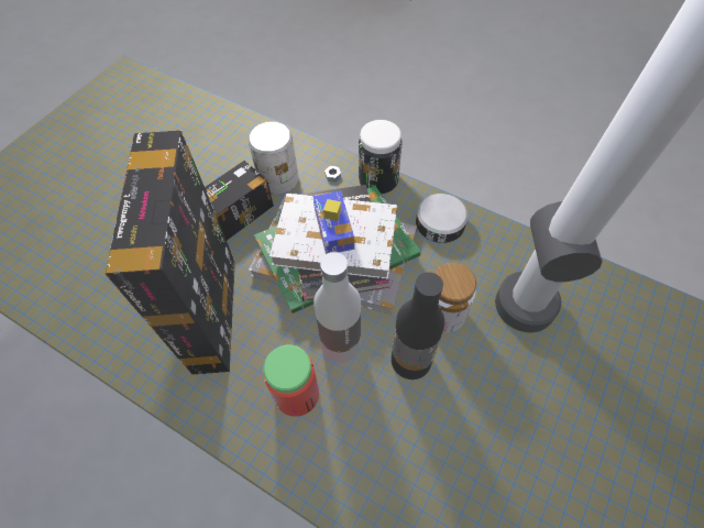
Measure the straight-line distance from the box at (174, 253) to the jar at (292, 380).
20.6 centimeters

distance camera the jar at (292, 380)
60.6 centimeters

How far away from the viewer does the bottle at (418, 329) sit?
59.4 centimeters

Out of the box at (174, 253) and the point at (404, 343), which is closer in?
the box at (174, 253)

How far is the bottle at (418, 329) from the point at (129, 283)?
32.1 centimeters

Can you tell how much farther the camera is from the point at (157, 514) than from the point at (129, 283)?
90.3 centimeters

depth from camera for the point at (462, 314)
70.9 centimeters

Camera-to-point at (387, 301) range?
76.8 centimeters

